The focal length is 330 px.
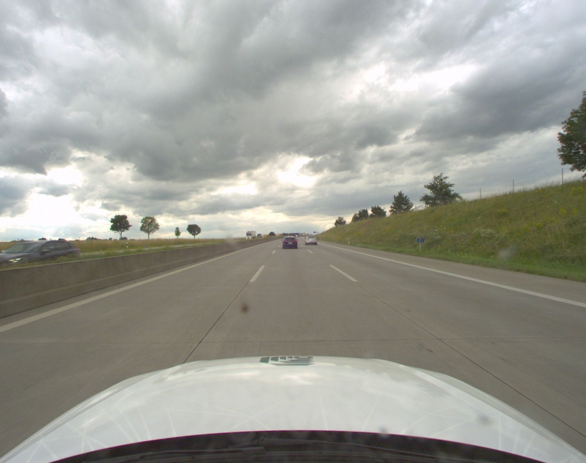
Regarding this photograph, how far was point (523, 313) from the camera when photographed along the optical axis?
20.3 ft

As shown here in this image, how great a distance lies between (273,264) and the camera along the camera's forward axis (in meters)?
17.1

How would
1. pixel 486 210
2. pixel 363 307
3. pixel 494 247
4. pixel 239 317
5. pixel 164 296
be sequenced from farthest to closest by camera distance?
1. pixel 486 210
2. pixel 494 247
3. pixel 164 296
4. pixel 363 307
5. pixel 239 317

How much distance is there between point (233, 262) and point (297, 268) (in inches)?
218

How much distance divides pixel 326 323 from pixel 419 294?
357 cm

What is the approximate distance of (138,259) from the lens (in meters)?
12.5

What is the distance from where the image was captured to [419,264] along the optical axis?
53.4 ft

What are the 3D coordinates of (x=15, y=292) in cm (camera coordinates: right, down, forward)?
(-585, 127, 665)

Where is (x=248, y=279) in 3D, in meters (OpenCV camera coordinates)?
(-1.59, 1.66, 11.32)

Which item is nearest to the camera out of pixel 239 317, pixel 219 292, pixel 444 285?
pixel 239 317

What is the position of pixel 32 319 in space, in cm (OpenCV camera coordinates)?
(-494, 165, 597)

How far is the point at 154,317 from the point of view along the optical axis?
6.13 meters

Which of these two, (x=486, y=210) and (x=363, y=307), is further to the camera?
(x=486, y=210)

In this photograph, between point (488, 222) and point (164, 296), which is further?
point (488, 222)

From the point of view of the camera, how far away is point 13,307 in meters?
6.48

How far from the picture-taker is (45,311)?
6.72 metres

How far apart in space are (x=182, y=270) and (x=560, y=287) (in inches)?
526

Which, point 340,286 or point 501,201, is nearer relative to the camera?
point 340,286

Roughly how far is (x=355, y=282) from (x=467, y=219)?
84.2ft

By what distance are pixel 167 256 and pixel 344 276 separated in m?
8.82

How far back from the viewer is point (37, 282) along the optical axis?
7273 mm

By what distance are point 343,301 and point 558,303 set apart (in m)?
4.43

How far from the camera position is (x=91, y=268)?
9.39m
